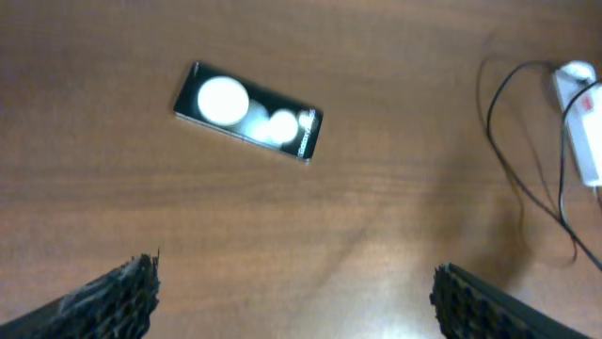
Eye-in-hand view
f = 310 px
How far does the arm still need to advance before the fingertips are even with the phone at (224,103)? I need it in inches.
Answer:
10.8 inches more.
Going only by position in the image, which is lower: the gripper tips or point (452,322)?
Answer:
In the image, point (452,322) appears lower than the gripper tips.
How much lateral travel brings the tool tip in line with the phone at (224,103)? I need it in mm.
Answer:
Something like 88 millimeters left.
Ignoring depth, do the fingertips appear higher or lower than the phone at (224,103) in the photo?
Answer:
In the photo, the fingertips appear lower than the phone at (224,103).
